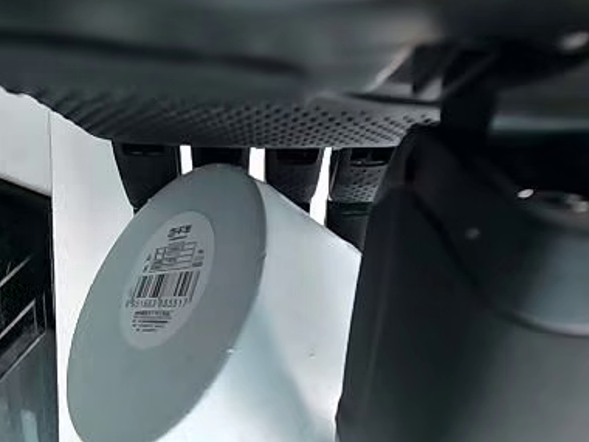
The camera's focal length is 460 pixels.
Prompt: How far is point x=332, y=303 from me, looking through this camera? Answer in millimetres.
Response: 92 millimetres

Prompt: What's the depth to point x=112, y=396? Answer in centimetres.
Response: 9.0 centimetres

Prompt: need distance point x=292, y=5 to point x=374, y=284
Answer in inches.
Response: 1.3 inches

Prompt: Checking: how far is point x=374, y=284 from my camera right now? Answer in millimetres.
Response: 60 millimetres

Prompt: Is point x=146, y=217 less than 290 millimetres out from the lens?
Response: yes

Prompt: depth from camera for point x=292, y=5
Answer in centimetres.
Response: 4.6 centimetres

